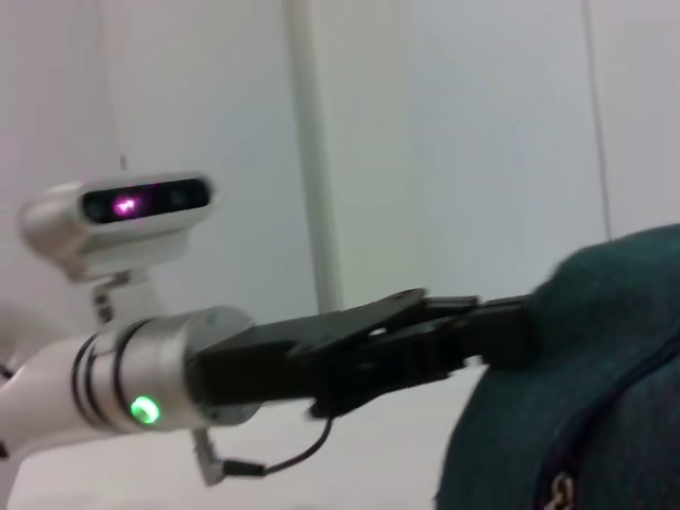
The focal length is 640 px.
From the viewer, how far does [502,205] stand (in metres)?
0.737

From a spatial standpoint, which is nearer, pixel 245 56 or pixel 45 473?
pixel 45 473

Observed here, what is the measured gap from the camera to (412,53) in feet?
2.779

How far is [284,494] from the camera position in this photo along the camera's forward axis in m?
0.499

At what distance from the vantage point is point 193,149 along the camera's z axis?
3.732 feet

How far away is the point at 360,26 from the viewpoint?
0.960 metres

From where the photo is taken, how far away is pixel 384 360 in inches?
9.63

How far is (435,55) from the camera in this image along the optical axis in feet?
2.636

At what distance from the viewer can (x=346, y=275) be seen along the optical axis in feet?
3.744

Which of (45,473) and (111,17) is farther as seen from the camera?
(111,17)

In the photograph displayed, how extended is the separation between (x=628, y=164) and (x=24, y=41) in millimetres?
1023

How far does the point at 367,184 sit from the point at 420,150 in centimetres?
16.9

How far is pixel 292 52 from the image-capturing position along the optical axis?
3.900 feet

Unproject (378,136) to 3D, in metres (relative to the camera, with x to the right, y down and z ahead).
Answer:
(0.048, -0.182, 0.966)

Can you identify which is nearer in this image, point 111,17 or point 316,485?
point 316,485

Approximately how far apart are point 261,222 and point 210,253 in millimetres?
104

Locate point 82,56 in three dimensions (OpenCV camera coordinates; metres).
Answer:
(-0.467, -0.354, 1.145)

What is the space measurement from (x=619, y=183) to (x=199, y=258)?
73.7cm

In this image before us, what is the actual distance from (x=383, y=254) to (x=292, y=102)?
356 millimetres

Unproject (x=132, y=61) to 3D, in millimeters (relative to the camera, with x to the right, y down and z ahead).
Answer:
(-380, -348, 1149)

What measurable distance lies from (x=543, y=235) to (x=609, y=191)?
0.101 meters

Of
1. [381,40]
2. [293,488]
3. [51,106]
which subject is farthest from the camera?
[51,106]

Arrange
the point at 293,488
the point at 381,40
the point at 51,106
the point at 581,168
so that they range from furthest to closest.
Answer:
1. the point at 51,106
2. the point at 381,40
3. the point at 581,168
4. the point at 293,488
